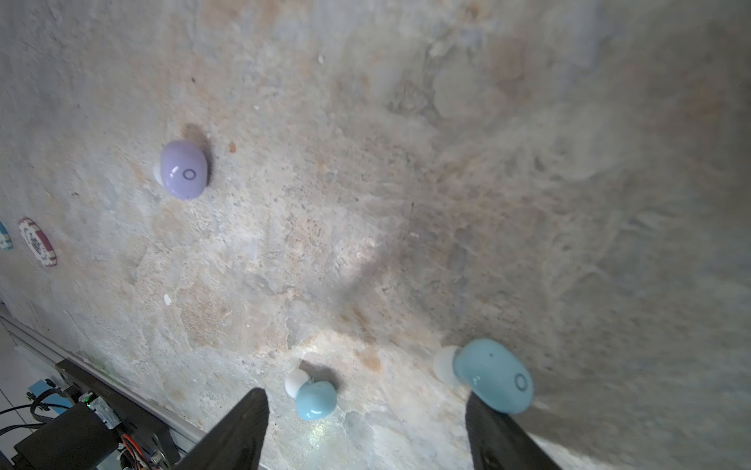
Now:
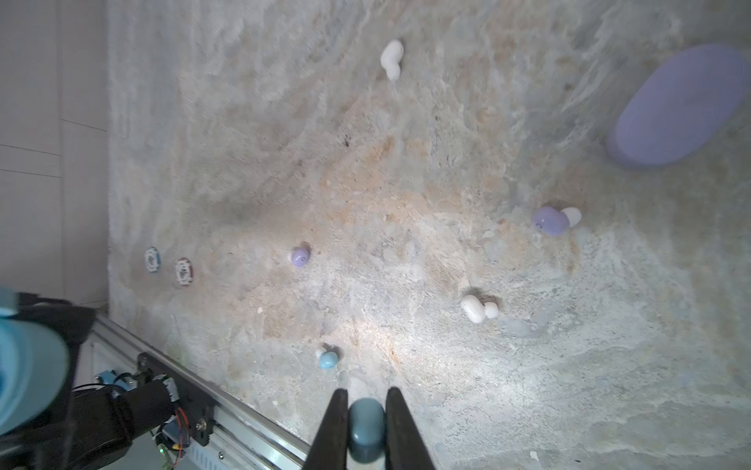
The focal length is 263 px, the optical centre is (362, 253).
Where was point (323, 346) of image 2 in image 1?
[300, 366]
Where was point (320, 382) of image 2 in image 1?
[310, 422]
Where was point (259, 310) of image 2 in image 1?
[167, 300]
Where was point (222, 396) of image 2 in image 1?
[173, 419]
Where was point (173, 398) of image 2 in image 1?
[110, 425]
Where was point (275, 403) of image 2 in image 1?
hidden
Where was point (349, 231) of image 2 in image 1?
[297, 46]
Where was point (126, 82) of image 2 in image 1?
out of view
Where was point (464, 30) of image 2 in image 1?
out of view
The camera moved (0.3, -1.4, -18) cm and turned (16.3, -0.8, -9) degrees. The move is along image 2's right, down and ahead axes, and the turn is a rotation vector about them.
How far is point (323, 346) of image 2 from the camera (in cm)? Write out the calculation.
Same point in image 1: (300, 366)
Lens distortion: small, but non-square pixels can throw off triangulation
Estimated depth ≈ 29.4 cm
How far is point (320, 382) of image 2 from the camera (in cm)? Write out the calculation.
Same point in image 1: (310, 422)
Lens distortion: small, but non-square pixels can throw off triangulation
Estimated depth ≈ 29.8 cm
